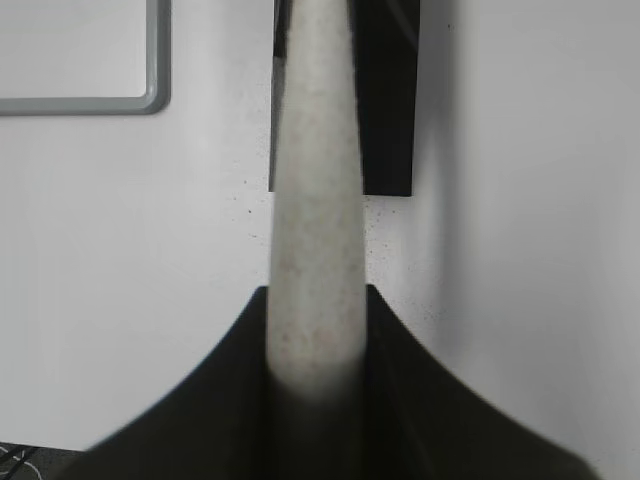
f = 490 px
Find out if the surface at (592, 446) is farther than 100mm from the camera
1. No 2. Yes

2.

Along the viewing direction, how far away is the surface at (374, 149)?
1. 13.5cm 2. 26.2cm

2.

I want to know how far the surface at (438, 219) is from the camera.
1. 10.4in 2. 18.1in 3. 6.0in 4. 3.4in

1.

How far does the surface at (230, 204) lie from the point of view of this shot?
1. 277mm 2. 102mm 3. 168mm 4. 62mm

1.

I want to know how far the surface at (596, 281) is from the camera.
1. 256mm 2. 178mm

1.

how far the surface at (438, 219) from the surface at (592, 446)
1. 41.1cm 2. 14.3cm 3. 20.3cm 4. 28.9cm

2.

